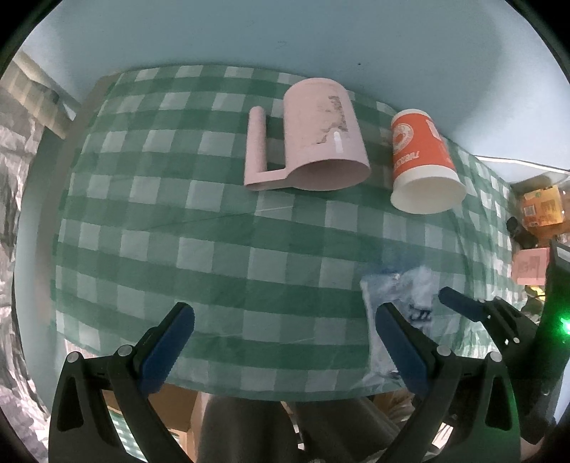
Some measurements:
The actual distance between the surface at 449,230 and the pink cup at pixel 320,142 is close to 9.4 inches.
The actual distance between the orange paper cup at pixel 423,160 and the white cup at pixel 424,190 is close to 1.4 inches.
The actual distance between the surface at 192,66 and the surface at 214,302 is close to 12.0 inches.
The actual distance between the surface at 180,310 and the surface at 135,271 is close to 5.1 inches.
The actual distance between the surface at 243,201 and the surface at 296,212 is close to 2.1 inches.
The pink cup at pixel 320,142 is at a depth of 5.9 inches.
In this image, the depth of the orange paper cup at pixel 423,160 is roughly 6.6 inches.
